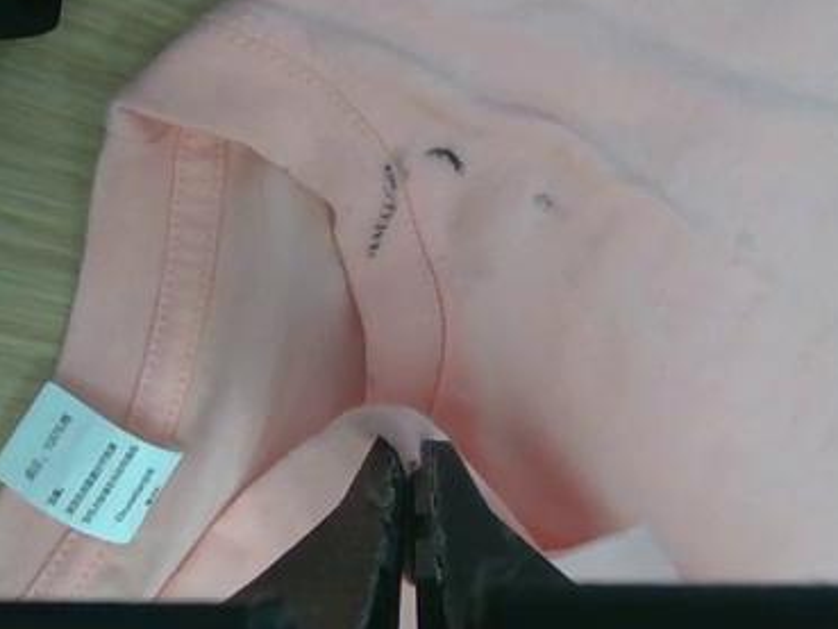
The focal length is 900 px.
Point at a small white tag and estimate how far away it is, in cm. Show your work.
Position in the image: (87, 473)
Edge pixels: (16, 430), (152, 503)
Apparent size = √((152 − 16)² + (503 − 430)²) = 154 px
True size ≈ 3.3 cm
Distance = focal length × true size ÷ apparent size = 900 × 3.3 ÷ 154 = 19.3 cm
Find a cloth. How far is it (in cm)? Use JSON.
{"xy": [673, 151], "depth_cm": 24.0}
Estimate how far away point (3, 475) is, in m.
0.19
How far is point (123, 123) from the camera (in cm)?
17.8
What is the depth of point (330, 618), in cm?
7.6
